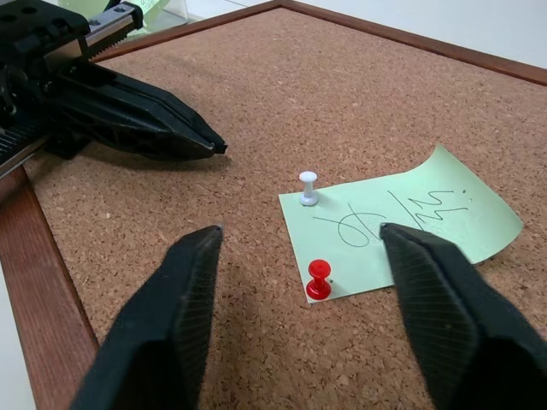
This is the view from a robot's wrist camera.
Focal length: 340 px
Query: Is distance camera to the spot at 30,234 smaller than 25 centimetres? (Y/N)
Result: Y
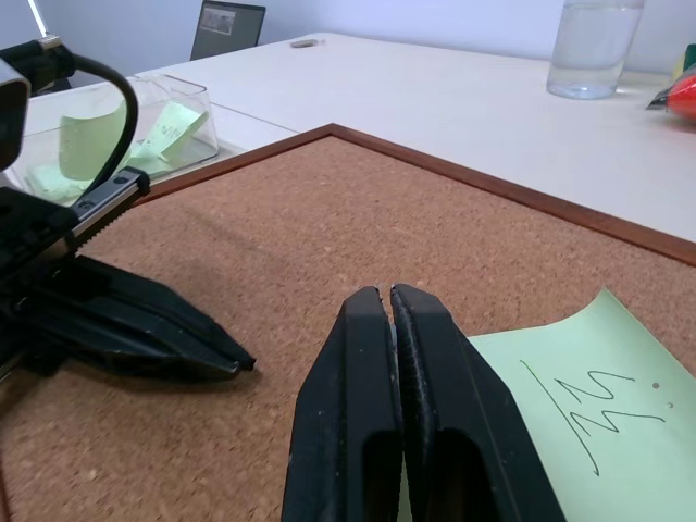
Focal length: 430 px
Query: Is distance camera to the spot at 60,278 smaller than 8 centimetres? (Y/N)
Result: N
